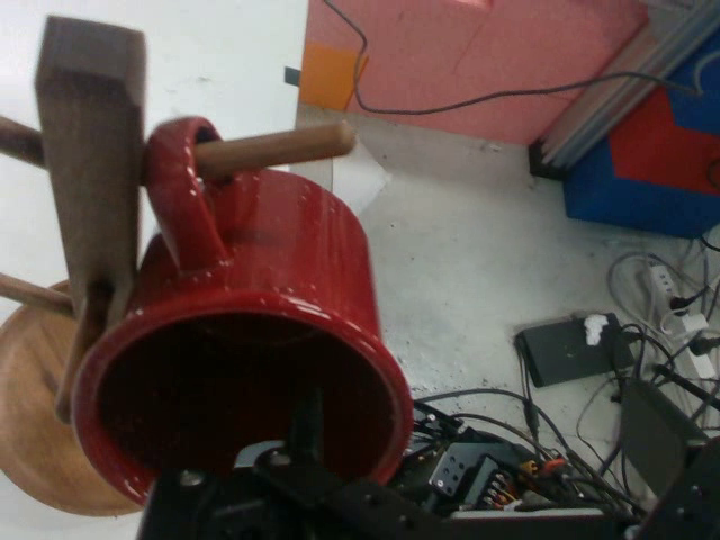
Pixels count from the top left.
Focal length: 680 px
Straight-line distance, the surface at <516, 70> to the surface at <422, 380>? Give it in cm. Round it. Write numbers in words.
Fifty-eight centimetres
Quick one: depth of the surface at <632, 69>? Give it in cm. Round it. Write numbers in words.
One hundred sixteen centimetres
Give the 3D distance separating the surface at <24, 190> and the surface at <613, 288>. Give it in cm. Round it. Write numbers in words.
One hundred fifteen centimetres
